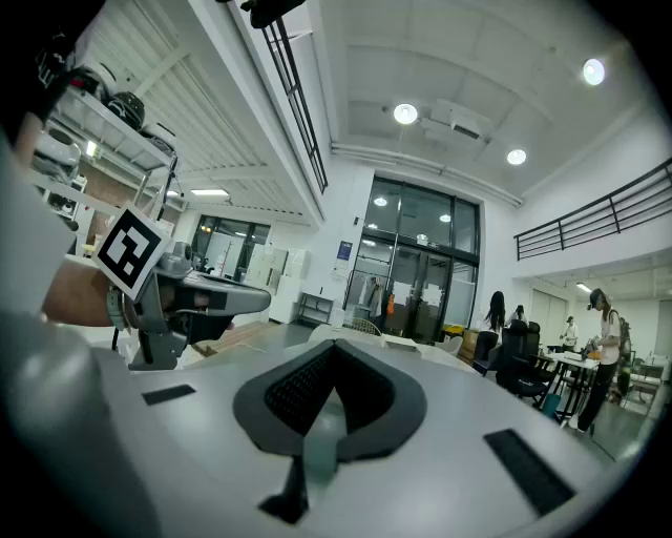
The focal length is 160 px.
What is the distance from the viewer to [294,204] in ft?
9.201

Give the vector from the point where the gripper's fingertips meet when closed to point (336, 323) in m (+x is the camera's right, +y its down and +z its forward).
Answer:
(0.001, 0.421, 1.146)

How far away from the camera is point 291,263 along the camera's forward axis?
3.446 metres

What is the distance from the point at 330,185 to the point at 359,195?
2.800 ft

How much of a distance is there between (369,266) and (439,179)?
3255 mm

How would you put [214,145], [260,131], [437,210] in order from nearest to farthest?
[260,131] → [214,145] → [437,210]

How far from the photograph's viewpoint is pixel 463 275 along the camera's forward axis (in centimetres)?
368.3

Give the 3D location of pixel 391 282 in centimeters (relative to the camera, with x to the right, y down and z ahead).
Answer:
(132.5, 42.3, 379.1)

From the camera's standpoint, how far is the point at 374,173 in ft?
13.693

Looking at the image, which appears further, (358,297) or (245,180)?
(358,297)

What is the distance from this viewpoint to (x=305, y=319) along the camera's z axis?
11.382 ft

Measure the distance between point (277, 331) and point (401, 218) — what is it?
404.4cm

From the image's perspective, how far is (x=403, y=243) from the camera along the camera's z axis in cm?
385.3

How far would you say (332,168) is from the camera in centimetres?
409.7

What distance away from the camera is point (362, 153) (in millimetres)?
3786

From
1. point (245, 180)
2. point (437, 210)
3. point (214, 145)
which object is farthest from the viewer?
point (437, 210)

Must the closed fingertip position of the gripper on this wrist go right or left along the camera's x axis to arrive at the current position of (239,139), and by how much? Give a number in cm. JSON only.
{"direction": "left", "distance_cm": 126.5}

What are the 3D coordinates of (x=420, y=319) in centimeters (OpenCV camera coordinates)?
(208.2, 137.7, 360.5)

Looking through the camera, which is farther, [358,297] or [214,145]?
[358,297]

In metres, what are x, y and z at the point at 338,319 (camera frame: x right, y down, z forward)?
(0.011, 0.447, 1.251)

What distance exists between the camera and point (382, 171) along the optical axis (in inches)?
158.33

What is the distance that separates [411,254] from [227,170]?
437.0 cm

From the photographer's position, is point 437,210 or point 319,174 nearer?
point 319,174

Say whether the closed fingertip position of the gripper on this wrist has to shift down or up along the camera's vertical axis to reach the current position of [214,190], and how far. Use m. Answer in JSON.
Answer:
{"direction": "up", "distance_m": 1.482}

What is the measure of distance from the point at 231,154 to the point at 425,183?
15.287ft

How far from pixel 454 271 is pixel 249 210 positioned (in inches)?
236.52

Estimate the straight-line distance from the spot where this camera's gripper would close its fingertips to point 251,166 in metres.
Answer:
2.964
